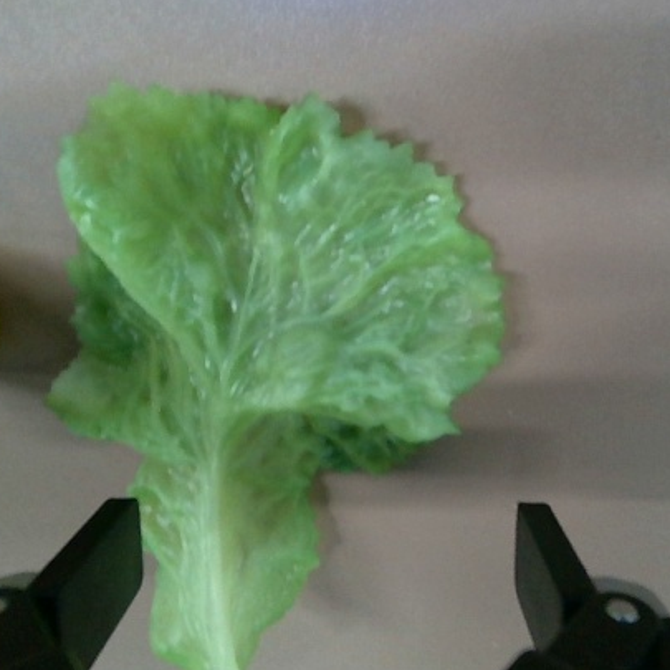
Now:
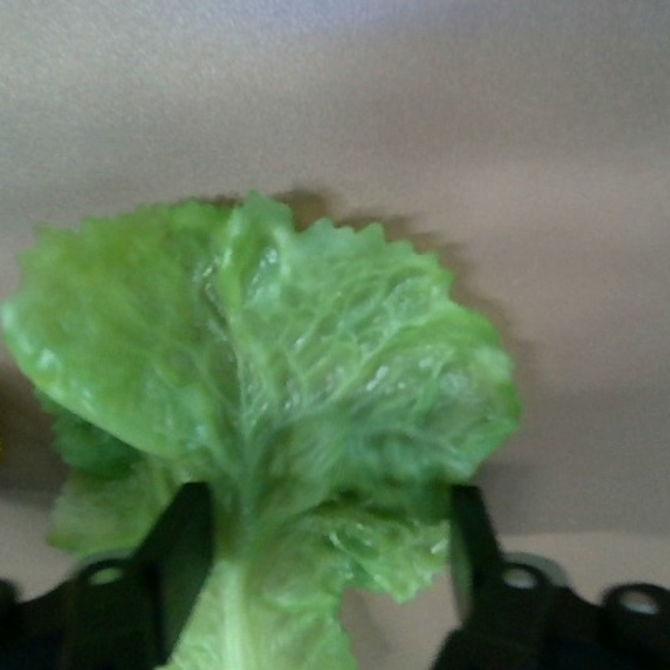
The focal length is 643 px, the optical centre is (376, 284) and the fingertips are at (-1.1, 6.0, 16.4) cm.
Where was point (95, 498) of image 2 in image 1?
[95, 380]
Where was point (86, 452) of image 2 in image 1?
[97, 333]
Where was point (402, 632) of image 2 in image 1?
[357, 523]
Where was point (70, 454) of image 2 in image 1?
[83, 331]
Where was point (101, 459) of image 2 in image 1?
[109, 341]
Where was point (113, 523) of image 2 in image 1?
[105, 401]
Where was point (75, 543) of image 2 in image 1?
[68, 408]
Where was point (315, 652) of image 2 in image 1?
[284, 523]
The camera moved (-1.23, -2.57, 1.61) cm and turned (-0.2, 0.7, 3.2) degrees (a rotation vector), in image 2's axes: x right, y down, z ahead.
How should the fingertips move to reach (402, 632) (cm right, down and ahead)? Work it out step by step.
In image 1: (357, 523)
Lens distortion: small
With the camera's turn undone = (357, 523) rotated by (0.2, -0.7, -3.2) degrees = (362, 521)
Disparity in y = 521 - 632 = -111 px
Pixels from centre = 521 - 284 = 237 px
Depth = (focal length * move down - pixels from centre * move ahead) / disparity = (643 * (-2.57) - 237 * 1.61) / (-111) = (-1652.51 - 381.57) / (-111) = -2034.08 / (-111) = 18.3 cm
Right of the camera = (x - centre x) * depth / focal length = (402 - 376) * 18.3 / 643 = 0.7 cm
Down from the camera = (y - centre y) * depth / focal length = (632 - 284) * 18.3 / 643 = 9.9 cm
Offset = (right, down, depth) - fingertips = (0.7, 9.9, 18.3) - (-1.1, 6.0, 16.4) = (1.8, 3.9, 1.9) cm
Between the fingers? no
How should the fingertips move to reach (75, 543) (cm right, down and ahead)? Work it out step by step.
In image 1: (68, 408)
Lens distortion: small
With the camera's turn undone = (68, 408) rotated by (0.2, -0.7, -3.2) degrees = (66, 424)
Disparity in y = 424 - 543 = -119 px
Pixels from centre = 424 - 284 = 140 px
Depth = (focal length * move down - pixels from centre * move ahead) / disparity = (643 * (-2.57) - 140 * 1.61) / (-119) = (-1652.51 - 225.4) / (-119) = -1877.91 / (-119) = 15.8 cm
Right of the camera ≈ -7.5 cm
Down from the camera ≈ 6.5 cm
Offset = (right, down, depth) - fingertips = (-7.5, 6.5, 15.8) - (-1.1, 6.0, 16.4) = (-6.4, 0.5, -0.6) cm
Between the fingers? no
